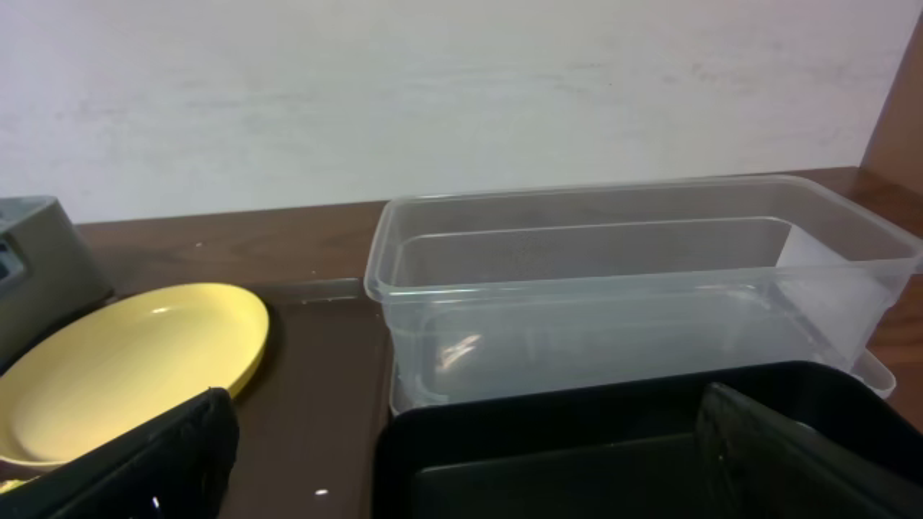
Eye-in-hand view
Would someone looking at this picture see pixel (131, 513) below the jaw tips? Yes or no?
Yes

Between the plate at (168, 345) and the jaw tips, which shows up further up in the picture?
The plate at (168, 345)

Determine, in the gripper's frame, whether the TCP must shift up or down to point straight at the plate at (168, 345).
Down

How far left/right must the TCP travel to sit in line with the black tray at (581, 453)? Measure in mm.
71 millimeters right

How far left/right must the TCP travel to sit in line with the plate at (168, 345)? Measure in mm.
236 millimeters left

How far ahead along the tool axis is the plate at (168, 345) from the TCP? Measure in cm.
About 24.0 centimeters

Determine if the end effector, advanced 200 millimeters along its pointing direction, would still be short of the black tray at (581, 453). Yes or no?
No

